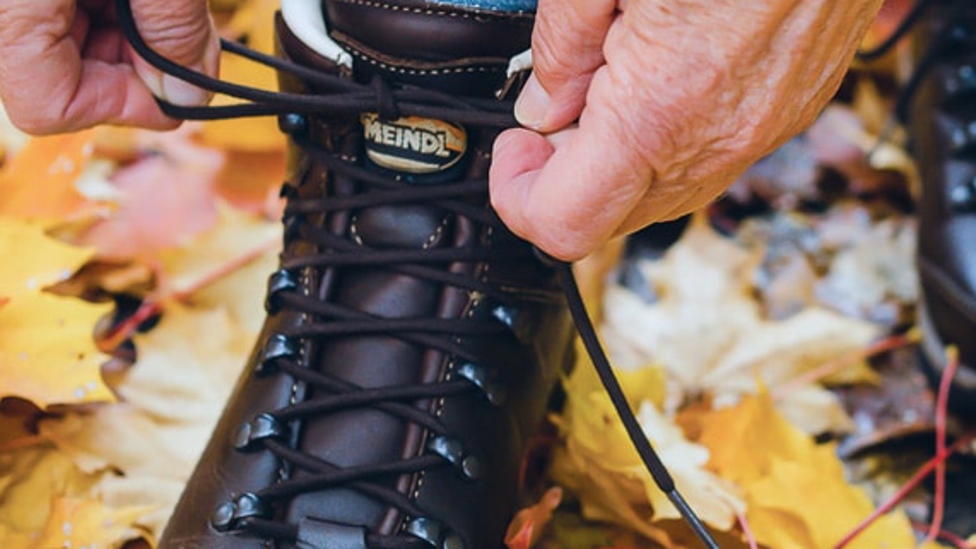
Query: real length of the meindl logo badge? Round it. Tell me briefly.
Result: 0.03 metres.
